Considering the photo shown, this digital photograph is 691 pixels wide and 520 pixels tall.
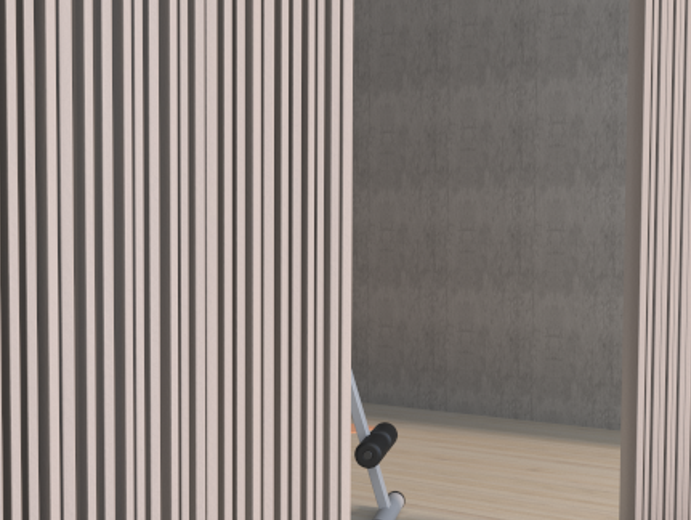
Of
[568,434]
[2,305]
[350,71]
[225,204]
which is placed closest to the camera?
[2,305]

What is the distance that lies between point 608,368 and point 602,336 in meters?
0.15

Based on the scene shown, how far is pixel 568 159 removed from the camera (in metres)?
6.72

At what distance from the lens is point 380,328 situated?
24.4ft

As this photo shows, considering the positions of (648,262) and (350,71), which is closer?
(350,71)

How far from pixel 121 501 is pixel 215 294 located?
1.03 feet

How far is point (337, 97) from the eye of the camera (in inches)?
85.1

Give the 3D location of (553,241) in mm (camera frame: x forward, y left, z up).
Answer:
(6778, -976, 84)

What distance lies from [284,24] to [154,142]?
1.03 ft

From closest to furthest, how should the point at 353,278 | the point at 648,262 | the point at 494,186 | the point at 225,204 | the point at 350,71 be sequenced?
the point at 225,204 < the point at 350,71 < the point at 648,262 < the point at 494,186 < the point at 353,278

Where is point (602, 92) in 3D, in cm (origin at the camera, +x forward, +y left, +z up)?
(661, -116, 76)

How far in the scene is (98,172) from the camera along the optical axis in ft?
6.02

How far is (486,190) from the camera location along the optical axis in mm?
7010

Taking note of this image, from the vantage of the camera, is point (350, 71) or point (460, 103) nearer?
point (350, 71)

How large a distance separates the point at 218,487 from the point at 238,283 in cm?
29

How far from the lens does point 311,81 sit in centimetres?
212

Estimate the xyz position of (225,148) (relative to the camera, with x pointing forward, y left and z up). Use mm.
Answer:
(1980, 168, 155)

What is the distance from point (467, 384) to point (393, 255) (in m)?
0.78

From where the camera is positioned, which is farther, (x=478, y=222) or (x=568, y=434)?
(x=478, y=222)

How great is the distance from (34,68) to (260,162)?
0.39 metres

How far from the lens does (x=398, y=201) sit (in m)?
7.35

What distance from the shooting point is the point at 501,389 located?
6974mm

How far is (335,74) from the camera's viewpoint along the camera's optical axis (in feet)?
7.09
